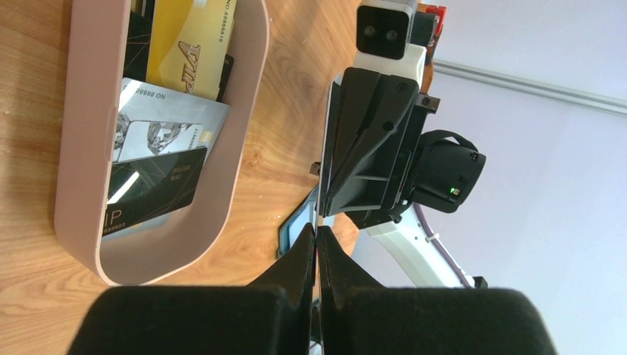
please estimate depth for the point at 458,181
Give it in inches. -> Approx. 12.0 inches
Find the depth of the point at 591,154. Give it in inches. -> Approx. 33.5 inches
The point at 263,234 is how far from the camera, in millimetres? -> Approx. 408 millimetres
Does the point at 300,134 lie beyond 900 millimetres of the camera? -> No
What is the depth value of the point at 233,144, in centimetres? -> Approx. 23.3 centimetres
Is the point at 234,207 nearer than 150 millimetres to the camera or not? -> No
